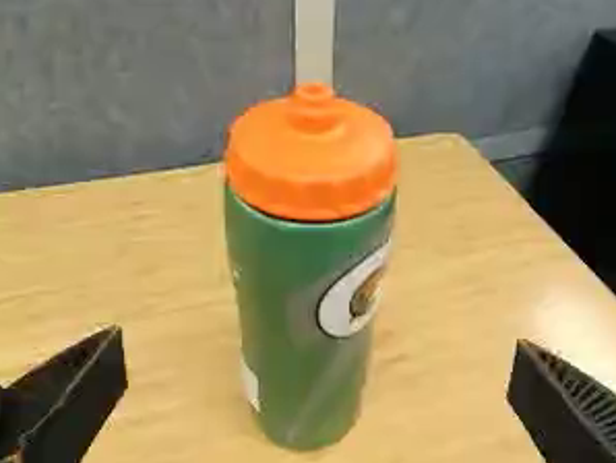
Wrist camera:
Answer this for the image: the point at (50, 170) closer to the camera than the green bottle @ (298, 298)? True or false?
False

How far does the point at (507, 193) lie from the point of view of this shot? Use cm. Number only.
51.5

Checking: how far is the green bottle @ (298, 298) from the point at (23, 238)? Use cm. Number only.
34.6

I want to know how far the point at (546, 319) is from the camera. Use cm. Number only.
38.9

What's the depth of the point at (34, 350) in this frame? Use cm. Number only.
36.0

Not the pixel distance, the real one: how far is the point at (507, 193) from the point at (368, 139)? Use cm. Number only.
37.2

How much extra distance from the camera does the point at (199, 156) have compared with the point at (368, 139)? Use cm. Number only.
36.8

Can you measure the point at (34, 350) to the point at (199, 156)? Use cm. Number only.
27.4

